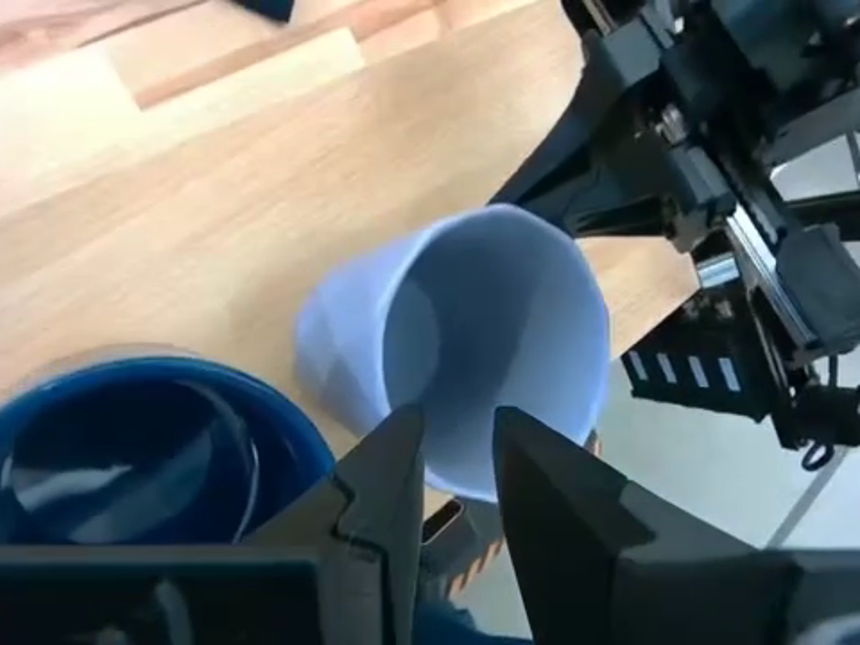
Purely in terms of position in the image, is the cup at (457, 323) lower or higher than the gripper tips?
higher

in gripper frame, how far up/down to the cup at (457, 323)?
2.5cm down

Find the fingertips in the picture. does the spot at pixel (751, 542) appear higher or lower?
lower

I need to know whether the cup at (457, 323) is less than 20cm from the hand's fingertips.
yes

